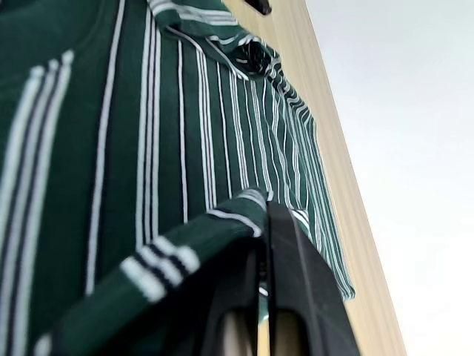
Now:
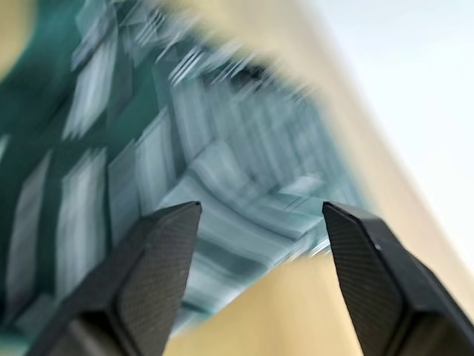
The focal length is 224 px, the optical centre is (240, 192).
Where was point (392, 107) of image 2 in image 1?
[384, 158]
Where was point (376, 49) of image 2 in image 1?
[389, 95]
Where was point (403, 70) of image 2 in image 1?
[407, 126]
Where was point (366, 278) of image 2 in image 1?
on the gripper
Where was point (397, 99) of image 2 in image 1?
[392, 153]
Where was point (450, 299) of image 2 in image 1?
on the gripper
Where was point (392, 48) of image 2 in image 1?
[404, 100]
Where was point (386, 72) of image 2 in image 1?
[391, 122]
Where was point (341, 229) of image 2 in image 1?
on the gripper
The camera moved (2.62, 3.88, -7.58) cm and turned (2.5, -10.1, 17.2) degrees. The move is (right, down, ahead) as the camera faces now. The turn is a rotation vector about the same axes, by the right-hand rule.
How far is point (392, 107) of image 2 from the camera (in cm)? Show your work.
Same point in image 1: (384, 158)
Lens distortion: small
Corrected for the turn = (384, 158) rotated by (-2.5, 10.1, -17.2) degrees = (427, 111)
Shift in x = 427 - 392 = 35 px
Pixels from centre = 427 - 240 = 187 px
Depth = (focal length * move right - pixels from centre * move ahead) / shift = (224 * 2.62 - 187 * (-7.58)) / 35 = (586.88 - (-1417.46)) / 35 = 2004.34 / 35 = 57.3 cm
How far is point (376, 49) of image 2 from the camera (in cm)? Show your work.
Same point in image 1: (389, 95)
Lens distortion: small
Corrected for the turn = (389, 95) rotated by (-2.5, 10.1, -17.2) degrees = (408, 44)
Shift in x = 408 - 376 = 32 px
Pixels from centre = 408 - 240 = 168 px
Depth = (focal length * move right - pixels from centre * move ahead) / shift = (224 * 2.62 - 168 * (-7.58)) / 32 = (586.88 - (-1273.44)) / 32 = 1860.32 / 32 = 58.1 cm
